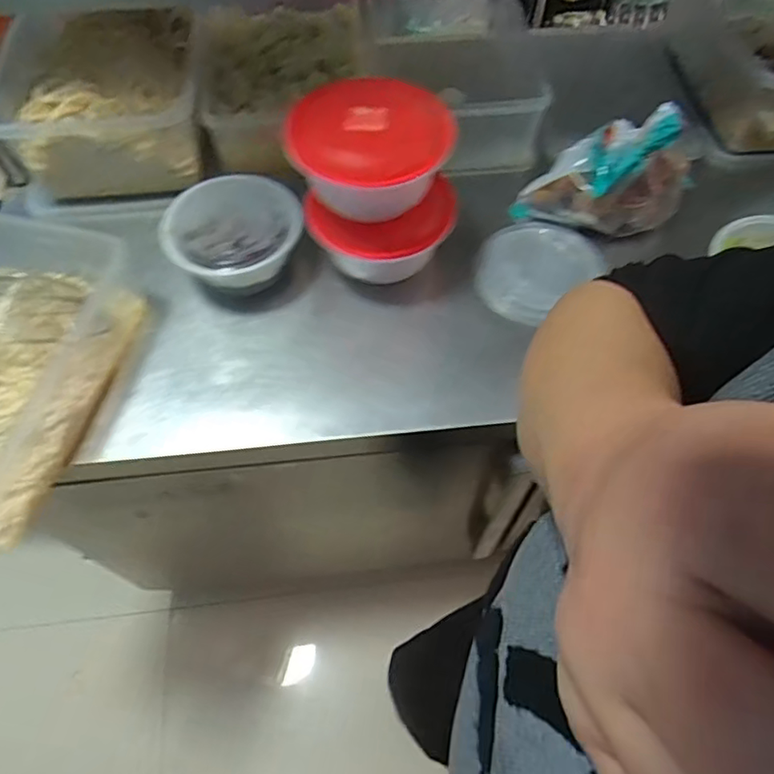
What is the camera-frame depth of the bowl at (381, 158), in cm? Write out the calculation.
Edges: (282, 142), (456, 142)
True size parallel to the image plane: about 19.7 cm
Size in pixels = 456 - 282 = 174 px
Focal length: about 590 px
Distance = focal length * true size / size in pixels = 590 * 19.7 / 174 = 66.8 cm
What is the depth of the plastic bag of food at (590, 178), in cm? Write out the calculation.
Edges: (510, 216), (691, 154)
True size parallel to the image plane: about 24.3 cm
Size in pixels = sqrt((691 - 510)^2 + (216 - 154)^2) = 191 px
Distance = focal length * true size / size in pixels = 590 * 24.3 / 191 = 75.1 cm
